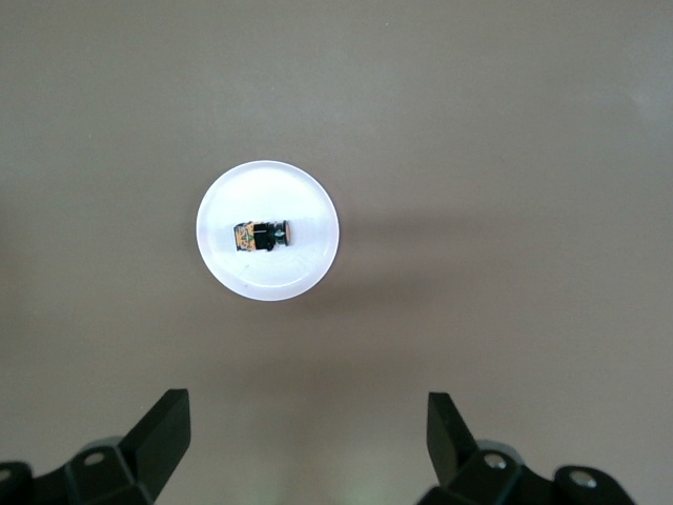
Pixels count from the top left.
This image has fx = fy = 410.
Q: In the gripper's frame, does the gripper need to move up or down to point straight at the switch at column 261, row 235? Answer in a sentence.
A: In the gripper frame, pointing straight at the switch at column 261, row 235 requires the gripper to move up.
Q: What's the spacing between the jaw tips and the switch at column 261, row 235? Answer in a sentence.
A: The distance from the fingertips to the switch at column 261, row 235 is 377 mm.
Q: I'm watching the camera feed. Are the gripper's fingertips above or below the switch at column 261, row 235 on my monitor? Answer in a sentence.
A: In the 2D image, the gripper's fingertips are below the switch at column 261, row 235.
